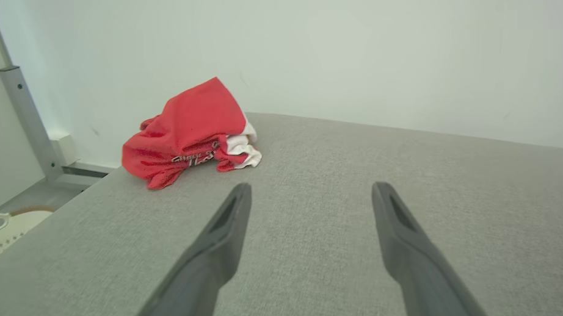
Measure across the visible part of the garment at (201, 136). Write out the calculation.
Actual span: about 14.8 cm
Edges: (127, 170), (245, 117)
Span in the image = sqrt((245 - 127)^2 + (170 - 117)^2) = 129 px
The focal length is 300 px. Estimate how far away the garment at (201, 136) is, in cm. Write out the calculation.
Distance = focal length * actual span / span in the image = 300 * 14.8 / 129 = 34.4 cm
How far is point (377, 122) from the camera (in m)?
0.671
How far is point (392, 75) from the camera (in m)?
0.620
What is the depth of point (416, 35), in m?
0.578
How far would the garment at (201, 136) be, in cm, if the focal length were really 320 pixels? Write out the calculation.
Distance = focal length * actual span / span in the image = 320 * 14.8 / 129 = 36.7 cm
